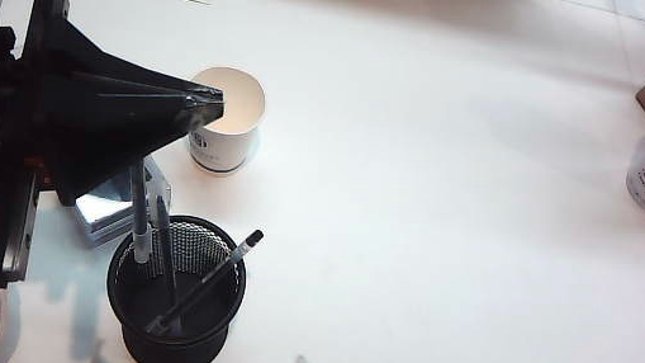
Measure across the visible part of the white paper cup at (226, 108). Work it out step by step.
True size ~ 9.6 cm
Edges: (225, 173), (228, 68)
Apparent size = sqrt((228 - 225)**2 + (173 - 68)**2) = 105 px
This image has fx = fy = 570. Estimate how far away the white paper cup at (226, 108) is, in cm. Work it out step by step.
Depth = focal length * true size / apparent size = 570 * 9.6 / 105 = 52.1 cm
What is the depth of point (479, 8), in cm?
72.8
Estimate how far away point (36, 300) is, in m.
0.458
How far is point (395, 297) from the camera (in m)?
0.496
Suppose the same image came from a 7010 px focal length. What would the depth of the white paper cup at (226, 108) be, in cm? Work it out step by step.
Depth = focal length * true size / apparent size = 7010 * 9.6 / 105 = 640.9 cm
